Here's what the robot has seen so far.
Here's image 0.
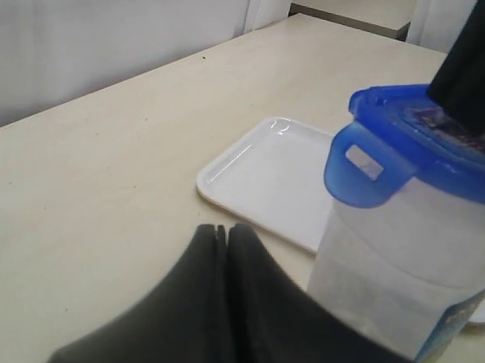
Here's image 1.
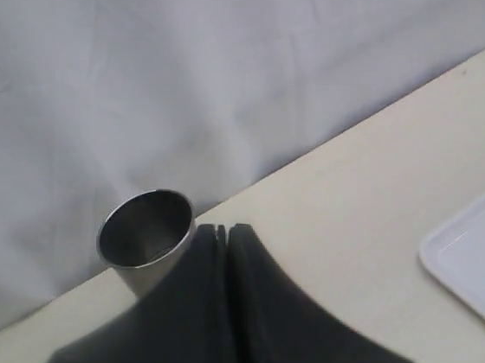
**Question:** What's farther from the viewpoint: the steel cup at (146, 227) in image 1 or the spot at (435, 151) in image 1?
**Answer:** the spot at (435, 151) in image 1

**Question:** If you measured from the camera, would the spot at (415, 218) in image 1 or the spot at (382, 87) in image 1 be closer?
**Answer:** the spot at (415, 218) in image 1

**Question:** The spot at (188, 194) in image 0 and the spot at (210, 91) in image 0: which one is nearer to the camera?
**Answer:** the spot at (188, 194) in image 0

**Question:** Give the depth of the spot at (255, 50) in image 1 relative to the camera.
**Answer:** 0.502 m

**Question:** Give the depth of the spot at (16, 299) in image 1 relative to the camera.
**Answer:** 0.511 m

